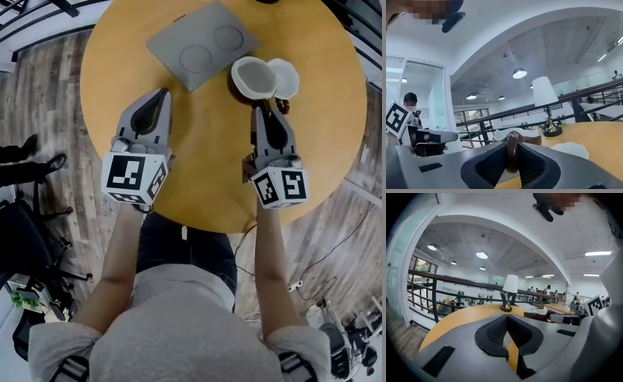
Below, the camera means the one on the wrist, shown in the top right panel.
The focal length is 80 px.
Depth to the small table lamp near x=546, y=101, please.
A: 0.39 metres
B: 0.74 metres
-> A
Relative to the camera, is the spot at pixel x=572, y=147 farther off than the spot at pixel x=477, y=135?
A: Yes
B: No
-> B
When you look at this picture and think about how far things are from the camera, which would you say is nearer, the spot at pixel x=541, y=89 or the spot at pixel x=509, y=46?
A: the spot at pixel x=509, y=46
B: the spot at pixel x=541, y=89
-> B
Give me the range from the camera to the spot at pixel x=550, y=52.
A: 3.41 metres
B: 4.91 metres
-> A
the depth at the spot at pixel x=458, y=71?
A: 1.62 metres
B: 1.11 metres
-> A
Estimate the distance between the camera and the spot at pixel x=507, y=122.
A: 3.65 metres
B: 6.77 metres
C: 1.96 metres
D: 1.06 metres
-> B
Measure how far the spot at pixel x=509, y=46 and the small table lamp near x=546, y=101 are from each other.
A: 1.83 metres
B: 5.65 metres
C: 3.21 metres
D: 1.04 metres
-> C
